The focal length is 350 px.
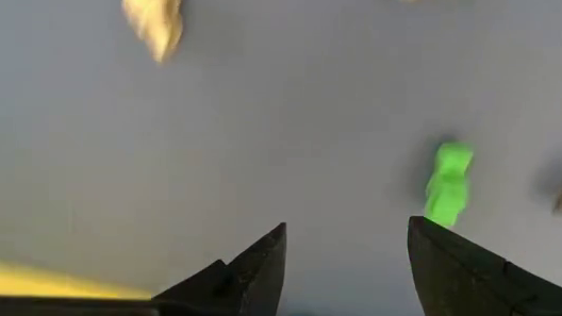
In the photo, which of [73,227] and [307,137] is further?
[73,227]

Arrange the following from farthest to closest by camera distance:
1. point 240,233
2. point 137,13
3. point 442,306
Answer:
point 240,233 → point 137,13 → point 442,306

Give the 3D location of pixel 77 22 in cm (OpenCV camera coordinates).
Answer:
(-7.1, -4.7, 12.7)

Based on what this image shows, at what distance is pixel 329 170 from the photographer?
0.486 ft

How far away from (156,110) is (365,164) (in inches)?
3.45

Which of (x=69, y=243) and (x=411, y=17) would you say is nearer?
(x=411, y=17)

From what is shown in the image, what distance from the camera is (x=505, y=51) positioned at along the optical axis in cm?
12.2

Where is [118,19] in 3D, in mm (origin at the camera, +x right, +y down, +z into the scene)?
(-56, -48, 126)

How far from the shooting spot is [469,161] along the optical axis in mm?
131

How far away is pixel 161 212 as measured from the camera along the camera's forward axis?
0.163 meters

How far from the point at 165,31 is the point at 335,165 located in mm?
81

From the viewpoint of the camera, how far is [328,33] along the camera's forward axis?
0.405 ft

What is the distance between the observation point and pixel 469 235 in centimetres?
16.1

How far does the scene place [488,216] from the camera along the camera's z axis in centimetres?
15.5

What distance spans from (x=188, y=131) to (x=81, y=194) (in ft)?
0.200

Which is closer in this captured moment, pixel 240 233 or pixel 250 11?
pixel 250 11

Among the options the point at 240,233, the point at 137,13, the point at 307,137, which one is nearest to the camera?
the point at 137,13

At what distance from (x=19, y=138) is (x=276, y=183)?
0.106m

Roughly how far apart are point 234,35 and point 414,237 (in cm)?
9.1

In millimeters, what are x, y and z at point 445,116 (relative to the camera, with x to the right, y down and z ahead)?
(66, -17, 134)

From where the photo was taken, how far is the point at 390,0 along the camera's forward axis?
117mm

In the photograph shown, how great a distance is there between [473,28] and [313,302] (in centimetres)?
15.2

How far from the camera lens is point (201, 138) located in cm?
14.5
